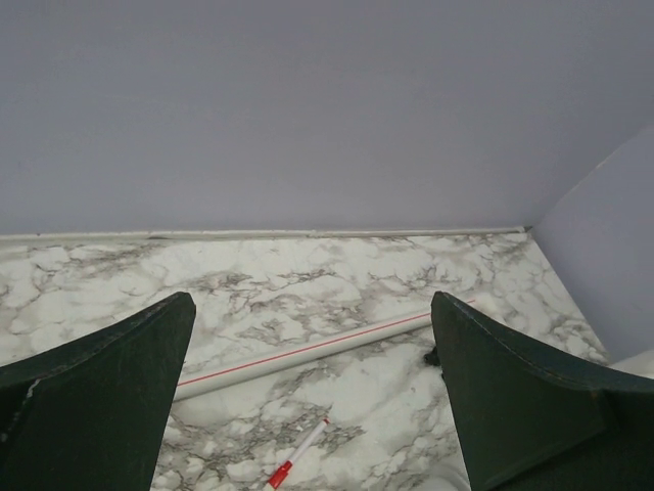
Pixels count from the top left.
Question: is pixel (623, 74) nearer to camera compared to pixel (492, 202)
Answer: Yes

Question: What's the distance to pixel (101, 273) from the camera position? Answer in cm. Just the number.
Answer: 55.1

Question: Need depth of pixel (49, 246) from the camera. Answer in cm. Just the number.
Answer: 55.0

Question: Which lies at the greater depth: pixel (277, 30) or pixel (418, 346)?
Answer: pixel (418, 346)

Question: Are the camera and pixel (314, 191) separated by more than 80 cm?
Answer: No

